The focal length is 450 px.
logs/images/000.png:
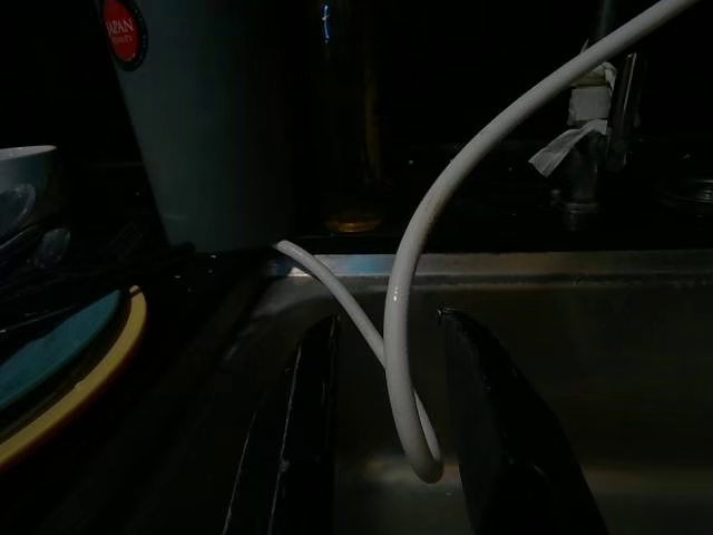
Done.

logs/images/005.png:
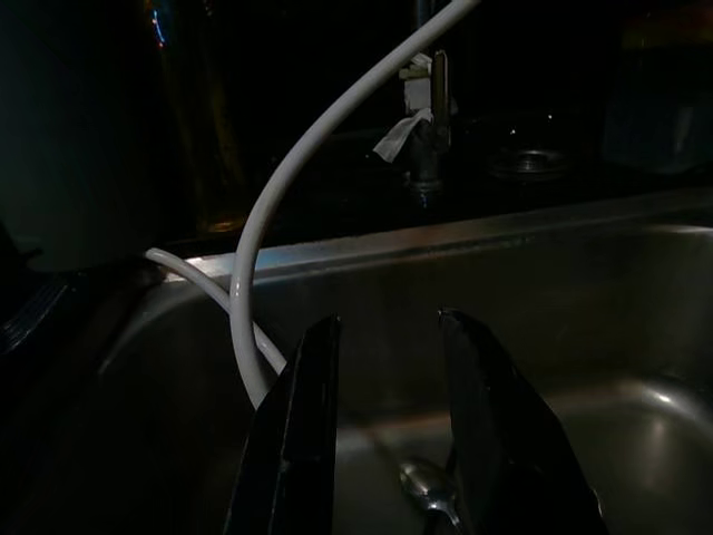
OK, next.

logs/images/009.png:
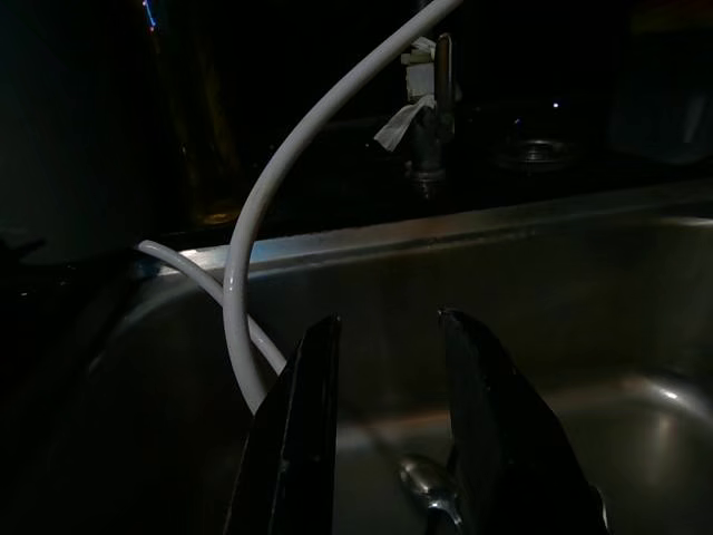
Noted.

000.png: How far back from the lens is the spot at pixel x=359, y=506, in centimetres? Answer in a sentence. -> It's roughly 36.5 cm from the lens.
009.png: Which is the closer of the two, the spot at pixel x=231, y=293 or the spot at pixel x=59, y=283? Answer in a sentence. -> The spot at pixel x=231, y=293 sits closer.
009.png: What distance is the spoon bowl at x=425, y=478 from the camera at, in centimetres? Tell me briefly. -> 38.3 cm or so.
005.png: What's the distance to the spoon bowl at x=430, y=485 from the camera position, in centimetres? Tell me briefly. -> Roughly 38.8 cm from the viewpoint.
